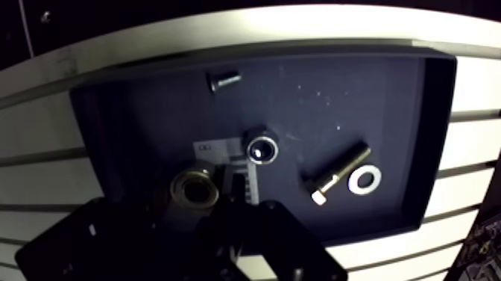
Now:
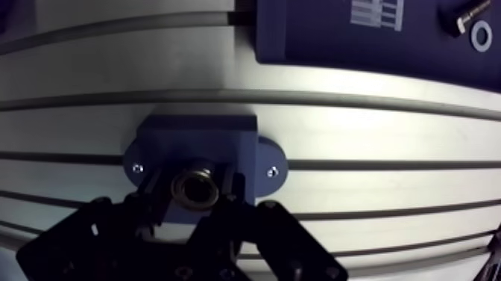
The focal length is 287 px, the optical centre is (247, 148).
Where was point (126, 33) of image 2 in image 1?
[58, 213]
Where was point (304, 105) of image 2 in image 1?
hidden
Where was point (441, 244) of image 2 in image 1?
out of view
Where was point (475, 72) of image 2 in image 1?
[360, 209]
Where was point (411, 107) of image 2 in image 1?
hidden
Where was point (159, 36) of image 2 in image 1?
hidden
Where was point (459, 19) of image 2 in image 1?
[317, 192]
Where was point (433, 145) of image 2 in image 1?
hidden
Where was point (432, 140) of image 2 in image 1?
hidden
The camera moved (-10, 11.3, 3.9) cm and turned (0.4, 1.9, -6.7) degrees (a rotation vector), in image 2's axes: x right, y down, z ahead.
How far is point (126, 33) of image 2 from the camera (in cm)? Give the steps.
Match in image 1: (58, 213)
Lens distortion: too large to triangulate
Estimated depth ≈ 16.2 cm
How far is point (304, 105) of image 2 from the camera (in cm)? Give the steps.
Match in image 1: hidden, so can't triangulate
Estimated depth ≈ 18.5 cm
